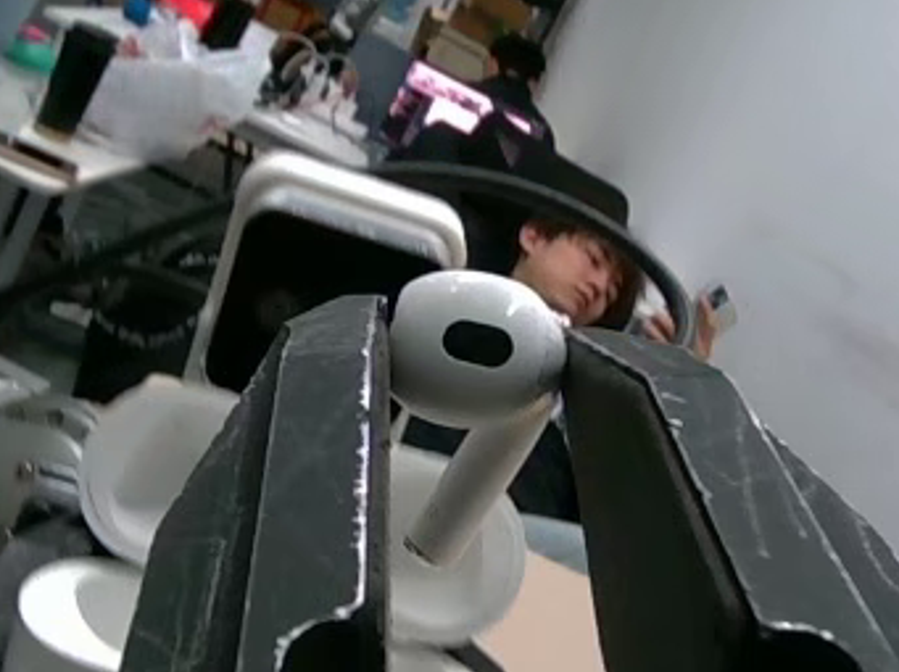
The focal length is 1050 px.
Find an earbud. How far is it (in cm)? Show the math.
Position in the image: (475, 336)
Opposite edges: (478, 272), (478, 425)
Apparent size = 425 - 272 = 153 px
Physical size ≈ 1.6 cm
Distance from the camera = focal length · physical size / apparent size = 1050 · 1.6 / 153 = 11.0 cm
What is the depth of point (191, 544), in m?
0.065
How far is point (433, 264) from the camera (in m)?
0.193
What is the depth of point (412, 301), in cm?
10.7
